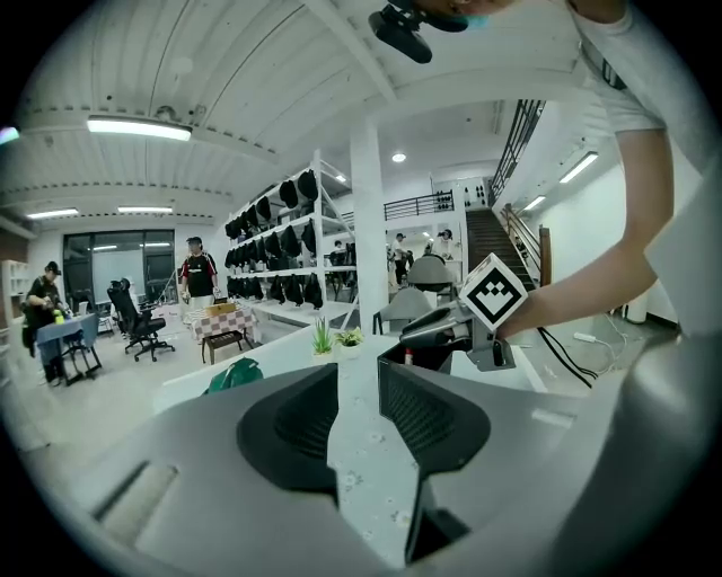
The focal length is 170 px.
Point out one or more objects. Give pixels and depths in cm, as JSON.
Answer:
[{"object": "holder", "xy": [393, 354], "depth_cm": 26.2}]

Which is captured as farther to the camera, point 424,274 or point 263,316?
point 263,316

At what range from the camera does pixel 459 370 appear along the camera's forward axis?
361 millimetres

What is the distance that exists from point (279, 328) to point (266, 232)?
1.513 meters

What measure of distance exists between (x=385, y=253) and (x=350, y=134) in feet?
4.387

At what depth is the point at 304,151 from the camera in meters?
1.887

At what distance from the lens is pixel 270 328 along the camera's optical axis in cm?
240.0

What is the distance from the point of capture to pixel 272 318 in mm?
2836

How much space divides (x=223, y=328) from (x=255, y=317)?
35.8 centimetres

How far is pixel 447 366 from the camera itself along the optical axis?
22.3cm

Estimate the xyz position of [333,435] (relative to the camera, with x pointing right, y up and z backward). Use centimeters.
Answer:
(-4.7, -23.7, -21.4)

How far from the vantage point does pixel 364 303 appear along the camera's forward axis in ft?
5.160

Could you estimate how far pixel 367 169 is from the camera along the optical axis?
1426 mm

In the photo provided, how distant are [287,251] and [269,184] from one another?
2.244 m

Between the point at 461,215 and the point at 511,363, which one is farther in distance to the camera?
the point at 461,215

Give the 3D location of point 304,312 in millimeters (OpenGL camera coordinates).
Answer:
(-538, -253, -1487)

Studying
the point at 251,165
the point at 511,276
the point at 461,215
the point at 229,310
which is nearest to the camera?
the point at 511,276

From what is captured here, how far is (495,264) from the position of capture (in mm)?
170
